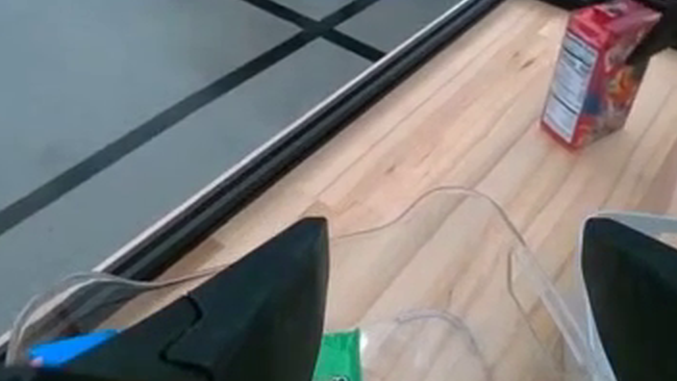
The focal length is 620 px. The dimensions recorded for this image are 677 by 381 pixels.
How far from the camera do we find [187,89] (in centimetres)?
199.4

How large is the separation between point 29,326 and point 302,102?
1.577 meters

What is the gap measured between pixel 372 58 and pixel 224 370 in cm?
210.1

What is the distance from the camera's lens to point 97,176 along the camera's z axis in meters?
1.729

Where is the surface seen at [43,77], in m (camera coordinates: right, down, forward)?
(-0.924, -0.358, 2.037)

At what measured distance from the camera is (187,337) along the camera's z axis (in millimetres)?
69

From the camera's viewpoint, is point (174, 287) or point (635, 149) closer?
point (174, 287)

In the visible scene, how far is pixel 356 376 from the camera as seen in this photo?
26.3 cm

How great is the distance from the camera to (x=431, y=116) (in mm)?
575

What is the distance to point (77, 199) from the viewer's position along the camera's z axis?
167.4 cm

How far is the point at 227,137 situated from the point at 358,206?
54.56 inches

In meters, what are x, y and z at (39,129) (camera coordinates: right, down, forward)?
(-0.851, -0.178, 1.866)

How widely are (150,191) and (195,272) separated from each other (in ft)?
4.217

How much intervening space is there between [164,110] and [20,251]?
0.575m

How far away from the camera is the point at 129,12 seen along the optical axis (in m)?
2.322

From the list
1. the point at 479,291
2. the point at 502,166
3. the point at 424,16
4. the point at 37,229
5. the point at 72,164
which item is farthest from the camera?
the point at 424,16

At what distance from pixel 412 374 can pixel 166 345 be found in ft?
1.163

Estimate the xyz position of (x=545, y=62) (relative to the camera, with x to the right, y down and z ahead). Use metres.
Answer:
(0.219, -0.135, 0.633)

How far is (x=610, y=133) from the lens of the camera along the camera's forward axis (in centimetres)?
54.2

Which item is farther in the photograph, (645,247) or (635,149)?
(635,149)

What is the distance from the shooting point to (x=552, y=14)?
701 millimetres

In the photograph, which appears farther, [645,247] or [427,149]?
[427,149]

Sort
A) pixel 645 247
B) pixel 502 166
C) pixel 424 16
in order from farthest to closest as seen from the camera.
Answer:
1. pixel 424 16
2. pixel 502 166
3. pixel 645 247
